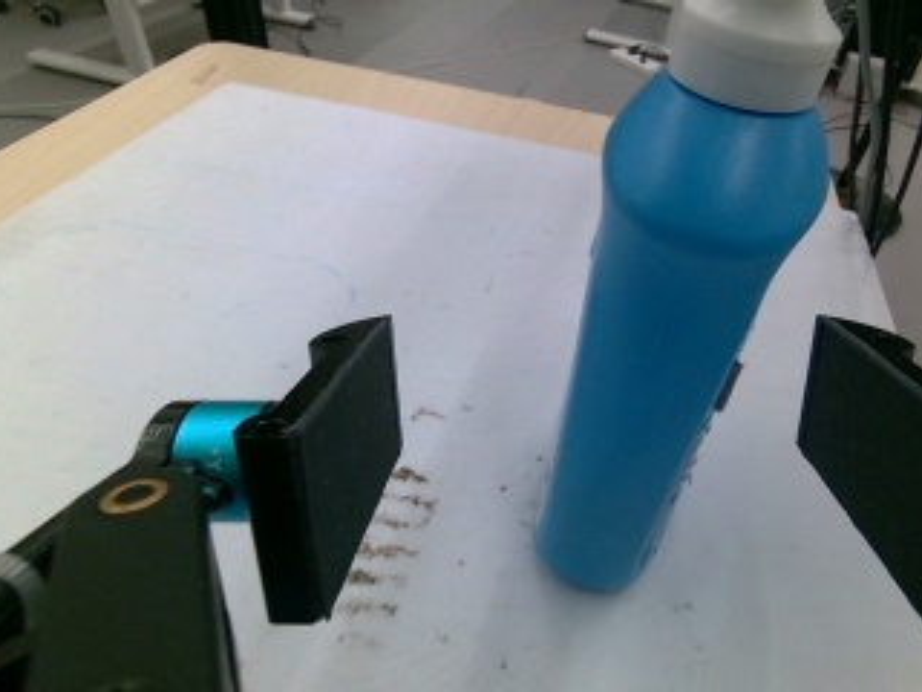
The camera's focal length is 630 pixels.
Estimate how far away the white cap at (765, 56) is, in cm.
12.1
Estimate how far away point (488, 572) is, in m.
0.231
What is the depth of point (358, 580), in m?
0.223
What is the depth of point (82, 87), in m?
1.666
